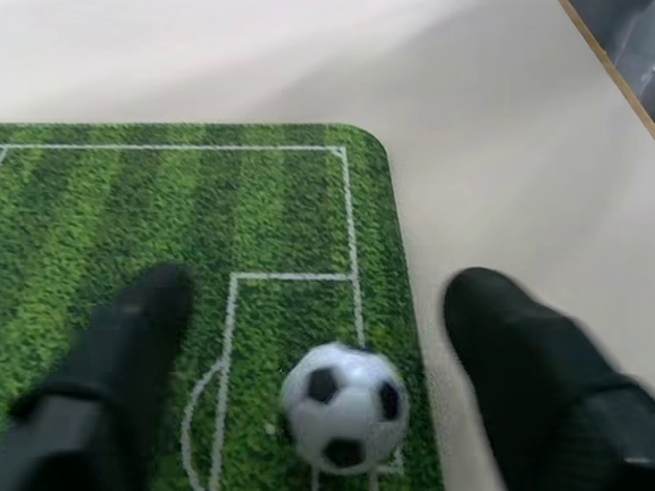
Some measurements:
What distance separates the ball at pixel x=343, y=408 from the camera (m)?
0.094m
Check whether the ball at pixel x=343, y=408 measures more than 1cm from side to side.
yes
